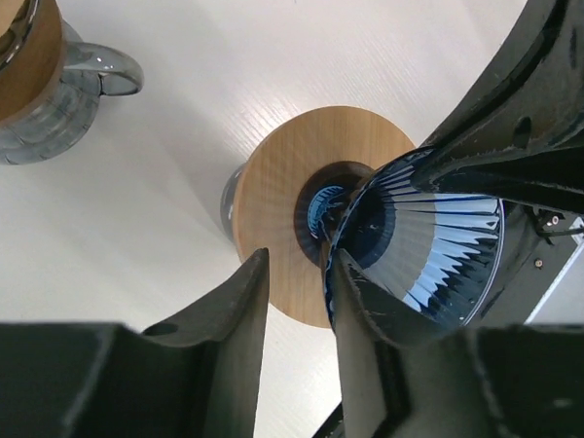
After going 300 mm forward, am I still short of the handle? No.
From the wrist camera, does the handle show up left or right of the gripper? Left.
